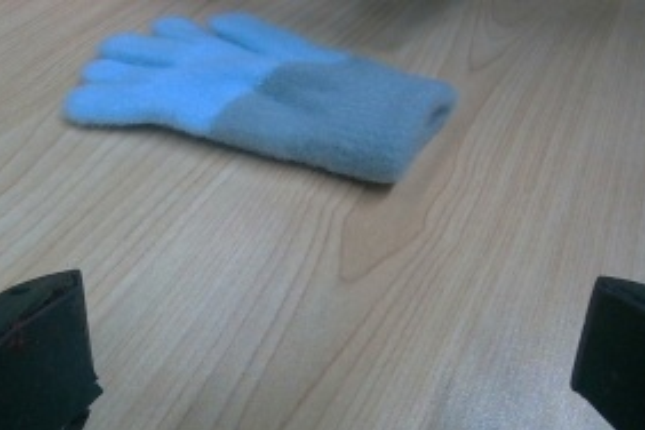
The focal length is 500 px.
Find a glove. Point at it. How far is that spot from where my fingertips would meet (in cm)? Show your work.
Where the fingertips would meet: at (328, 307), depth ≈ 11.4 cm
Glove: at (229, 83), depth ≈ 17.7 cm
Ahead = object depth − fingertip depth = 17.7 − 11.4 = 6.3 cm
Right of the fingertips ≈ -3.0 cm
Down from the fingertips ≈ -7.6 cm
Straight-line distance = √(ahead² + right² + down²) = √(6.3² + (-3.0)² + (-7.6)²) = 10.3 cm
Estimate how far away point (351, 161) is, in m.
0.159
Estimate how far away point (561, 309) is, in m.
0.138
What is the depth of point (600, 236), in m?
0.156
